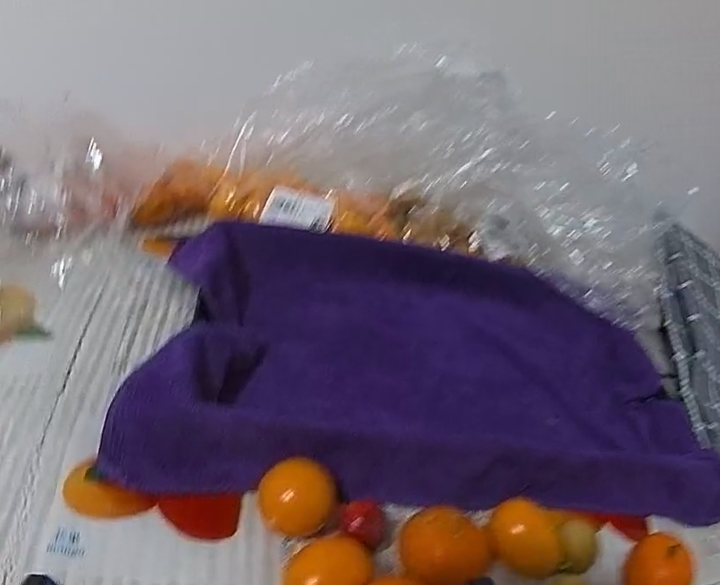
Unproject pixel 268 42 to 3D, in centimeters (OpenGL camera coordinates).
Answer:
(-7.7, 25.5, -48.9)

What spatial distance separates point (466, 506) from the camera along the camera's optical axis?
0.818 feet

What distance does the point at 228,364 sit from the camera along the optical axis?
0.895 feet

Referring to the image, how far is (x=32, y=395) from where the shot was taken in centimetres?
24.9

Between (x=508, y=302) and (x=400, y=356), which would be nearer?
(x=400, y=356)

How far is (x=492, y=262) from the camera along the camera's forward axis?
432 mm

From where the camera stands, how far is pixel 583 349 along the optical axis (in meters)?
0.416

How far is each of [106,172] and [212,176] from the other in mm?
112

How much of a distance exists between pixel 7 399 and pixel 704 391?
1.699 feet

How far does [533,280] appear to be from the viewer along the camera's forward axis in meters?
0.433

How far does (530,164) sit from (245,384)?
0.337 metres

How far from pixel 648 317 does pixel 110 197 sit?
0.441 m

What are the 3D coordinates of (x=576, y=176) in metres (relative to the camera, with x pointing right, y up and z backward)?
(0.199, 0.115, -0.457)

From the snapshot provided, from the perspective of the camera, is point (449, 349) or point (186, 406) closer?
point (186, 406)

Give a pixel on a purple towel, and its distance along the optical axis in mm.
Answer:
(408, 373), 331 mm

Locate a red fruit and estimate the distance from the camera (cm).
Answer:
(360, 521), 21.3 cm

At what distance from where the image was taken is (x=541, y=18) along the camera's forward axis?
50.7 centimetres

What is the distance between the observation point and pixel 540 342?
40.6 centimetres

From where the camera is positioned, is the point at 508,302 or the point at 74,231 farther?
the point at 508,302
